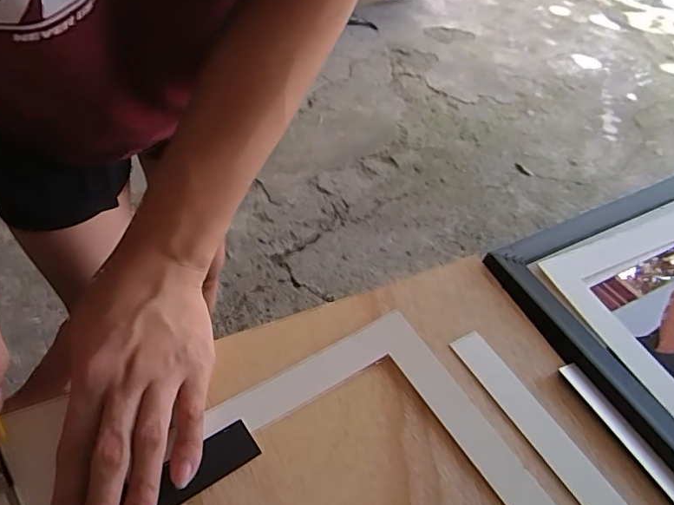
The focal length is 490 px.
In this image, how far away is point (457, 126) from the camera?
1928mm

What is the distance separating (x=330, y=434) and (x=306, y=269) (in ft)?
3.464

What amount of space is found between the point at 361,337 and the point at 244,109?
0.167 m

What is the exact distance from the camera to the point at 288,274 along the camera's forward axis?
4.263 ft

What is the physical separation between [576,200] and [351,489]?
169.4 centimetres

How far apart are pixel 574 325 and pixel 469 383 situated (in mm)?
96

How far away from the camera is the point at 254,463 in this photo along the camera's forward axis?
0.269 meters

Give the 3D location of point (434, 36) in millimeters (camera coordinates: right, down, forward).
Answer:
(426, -962, 2339)

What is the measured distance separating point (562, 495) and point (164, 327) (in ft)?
0.837

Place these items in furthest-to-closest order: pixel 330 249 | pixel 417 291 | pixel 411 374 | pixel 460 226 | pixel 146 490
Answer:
pixel 460 226
pixel 330 249
pixel 417 291
pixel 411 374
pixel 146 490

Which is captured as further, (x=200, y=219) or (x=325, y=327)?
(x=325, y=327)

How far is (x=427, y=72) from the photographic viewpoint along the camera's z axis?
2.142 m

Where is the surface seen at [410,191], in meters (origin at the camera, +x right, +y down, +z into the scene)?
(0.231, -0.192, 1.621)

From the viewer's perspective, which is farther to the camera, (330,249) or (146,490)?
(330,249)

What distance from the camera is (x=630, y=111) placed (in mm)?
2185

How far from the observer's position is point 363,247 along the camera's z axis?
56.57 inches

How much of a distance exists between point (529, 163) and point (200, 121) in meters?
1.747

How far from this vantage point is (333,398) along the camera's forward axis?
0.306 m

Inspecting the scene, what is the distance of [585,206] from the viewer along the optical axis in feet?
5.685

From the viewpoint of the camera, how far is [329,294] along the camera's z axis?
1283mm

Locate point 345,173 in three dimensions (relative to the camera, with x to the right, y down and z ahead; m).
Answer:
(0.023, -0.255, 1.633)

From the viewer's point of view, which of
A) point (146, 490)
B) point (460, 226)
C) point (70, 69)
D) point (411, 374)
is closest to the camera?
point (146, 490)

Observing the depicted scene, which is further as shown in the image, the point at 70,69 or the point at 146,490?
the point at 70,69
